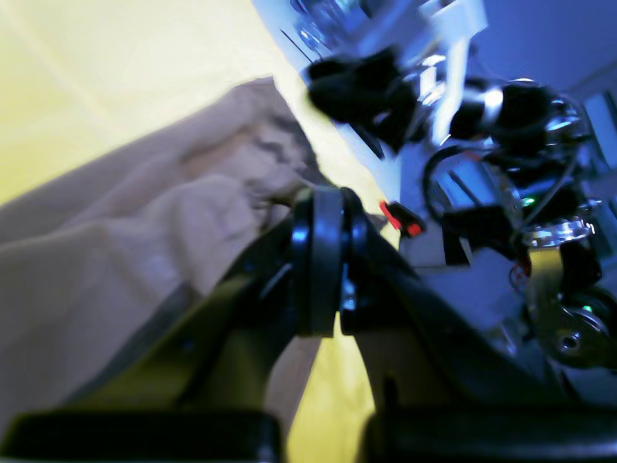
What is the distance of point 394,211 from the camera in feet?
2.106

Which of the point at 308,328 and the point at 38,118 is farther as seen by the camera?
the point at 38,118

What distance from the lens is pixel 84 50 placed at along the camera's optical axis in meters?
0.211

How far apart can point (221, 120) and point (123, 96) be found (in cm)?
8.1

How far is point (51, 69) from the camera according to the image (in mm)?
186

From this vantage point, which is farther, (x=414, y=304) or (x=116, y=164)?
(x=116, y=164)

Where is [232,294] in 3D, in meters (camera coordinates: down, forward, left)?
(0.014, 0.076, 0.016)

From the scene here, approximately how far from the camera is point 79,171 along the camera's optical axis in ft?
0.561

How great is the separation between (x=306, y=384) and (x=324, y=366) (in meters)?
0.026

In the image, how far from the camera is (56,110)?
177 mm

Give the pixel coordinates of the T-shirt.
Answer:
[97, 245]

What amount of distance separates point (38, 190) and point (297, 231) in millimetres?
127

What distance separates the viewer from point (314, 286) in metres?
0.097

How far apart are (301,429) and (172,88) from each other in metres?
0.251

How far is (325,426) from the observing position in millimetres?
220

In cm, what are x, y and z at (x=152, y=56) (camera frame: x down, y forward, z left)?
(-12.9, 26.2, 11.5)

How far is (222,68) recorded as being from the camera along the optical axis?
0.350 m

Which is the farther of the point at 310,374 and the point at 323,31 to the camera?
the point at 323,31
